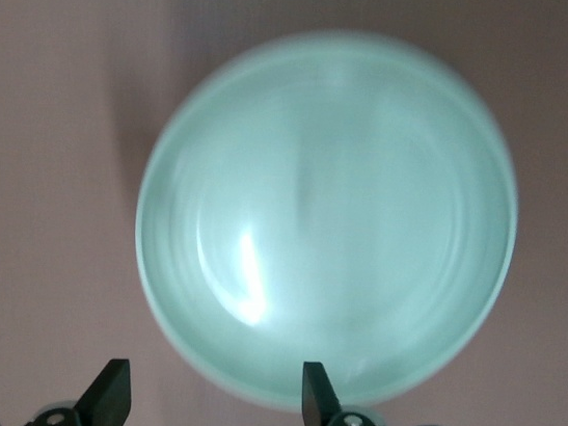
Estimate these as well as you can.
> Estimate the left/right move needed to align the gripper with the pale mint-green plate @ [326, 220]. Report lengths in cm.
6 cm to the right.
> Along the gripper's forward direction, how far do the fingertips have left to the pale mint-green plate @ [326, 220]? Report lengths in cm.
~8 cm.
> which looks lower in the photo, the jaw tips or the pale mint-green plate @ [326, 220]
The jaw tips.
